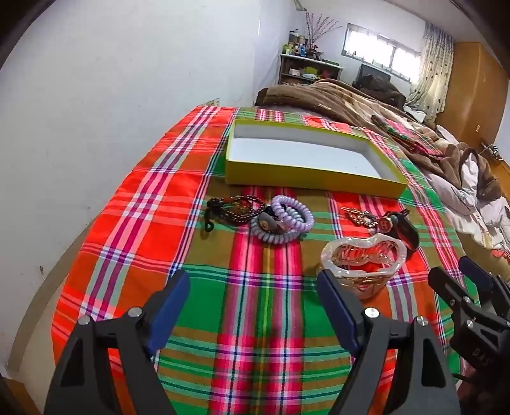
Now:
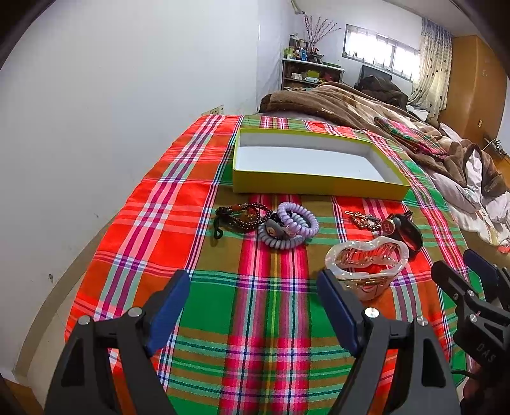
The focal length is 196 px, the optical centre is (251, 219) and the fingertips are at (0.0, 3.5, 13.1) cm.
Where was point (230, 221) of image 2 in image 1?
[222, 213]
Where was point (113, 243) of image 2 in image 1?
[100, 234]
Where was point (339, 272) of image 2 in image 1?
[336, 270]
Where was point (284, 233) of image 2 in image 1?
[278, 228]
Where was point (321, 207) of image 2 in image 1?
[316, 202]
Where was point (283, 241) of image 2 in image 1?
[276, 235]
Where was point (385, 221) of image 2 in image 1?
[382, 218]
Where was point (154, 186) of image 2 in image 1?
[144, 176]
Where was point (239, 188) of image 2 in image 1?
[232, 179]
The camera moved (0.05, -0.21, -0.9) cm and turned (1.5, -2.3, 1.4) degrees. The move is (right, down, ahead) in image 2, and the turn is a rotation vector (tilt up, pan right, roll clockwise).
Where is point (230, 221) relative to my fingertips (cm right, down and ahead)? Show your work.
In image 1: (222, 213)
Lens distortion: small
Without the rotation = (222, 213) rotated by (-1.5, 2.3, -1.4) degrees = (230, 219)
Disparity in y = 219 - 221 = -2 px, too small to triangulate
Depth by eye ≈ 21.5 cm
Right of the camera = (x - centre x) × depth / focal length = (230 - 251) × 21.5 / 196 = -2.3 cm
Down from the camera = (y - centre y) × depth / focal length = (221 - 219) × 21.5 / 196 = 0.2 cm
Offset = (right, down, depth) - fingertips = (-2.3, 0.2, 21.5) - (0.0, 3.5, 13.1) = (-2.3, -3.3, 8.4) cm
Would the fingertips close on that exact spot? no
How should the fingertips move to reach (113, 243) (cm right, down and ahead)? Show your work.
In image 1: (100, 234)
Lens distortion: too large to triangulate
Depth by eye ≈ 18.8 cm
Right of the camera ≈ -16.3 cm
Down from the camera ≈ 2.9 cm
Offset = (right, down, depth) - fingertips = (-16.3, 2.9, 18.8) - (0.0, 3.5, 13.1) = (-16.3, -0.6, 5.7) cm
Would the fingertips close on that exact spot? no
